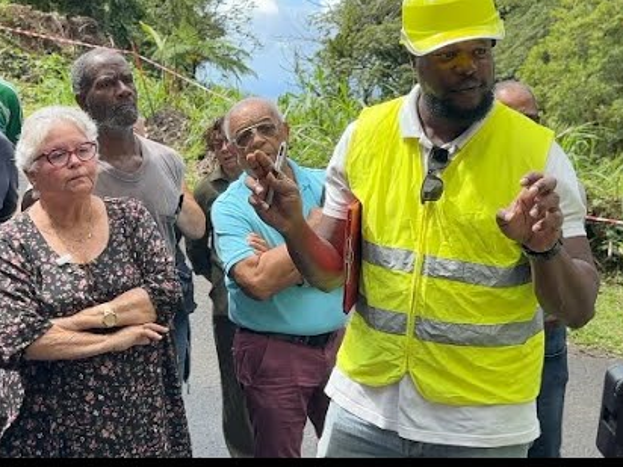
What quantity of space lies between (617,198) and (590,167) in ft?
3.85

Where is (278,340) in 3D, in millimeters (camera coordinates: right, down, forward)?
(-114, 374, 3648)

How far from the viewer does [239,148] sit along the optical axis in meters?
3.67

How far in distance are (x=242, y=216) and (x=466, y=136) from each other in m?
1.26

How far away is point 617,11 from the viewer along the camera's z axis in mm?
12188

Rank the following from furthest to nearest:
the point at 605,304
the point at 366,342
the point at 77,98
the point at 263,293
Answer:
the point at 605,304 → the point at 77,98 → the point at 263,293 → the point at 366,342

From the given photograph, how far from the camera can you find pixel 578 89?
12.2 m

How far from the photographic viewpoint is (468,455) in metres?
2.60

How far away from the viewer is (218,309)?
14.0 ft

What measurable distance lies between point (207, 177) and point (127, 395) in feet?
5.09

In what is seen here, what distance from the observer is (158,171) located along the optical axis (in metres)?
4.06

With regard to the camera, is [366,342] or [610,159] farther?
[610,159]

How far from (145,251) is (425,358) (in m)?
1.04

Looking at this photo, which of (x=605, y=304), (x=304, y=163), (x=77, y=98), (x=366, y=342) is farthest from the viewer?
(x=304, y=163)

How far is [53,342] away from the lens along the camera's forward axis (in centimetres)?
299

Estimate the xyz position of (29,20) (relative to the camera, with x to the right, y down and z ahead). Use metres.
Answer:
(-4.08, -3.08, 14.85)

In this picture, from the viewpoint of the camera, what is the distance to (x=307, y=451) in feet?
15.8

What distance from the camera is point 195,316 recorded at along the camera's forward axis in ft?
23.3

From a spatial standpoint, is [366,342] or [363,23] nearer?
[366,342]

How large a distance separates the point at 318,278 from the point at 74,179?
2.97 ft

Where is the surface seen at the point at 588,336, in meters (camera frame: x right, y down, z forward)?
(1.80, 0.66, 6.84)

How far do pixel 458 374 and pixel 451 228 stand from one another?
36cm

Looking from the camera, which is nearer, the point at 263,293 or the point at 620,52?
the point at 263,293
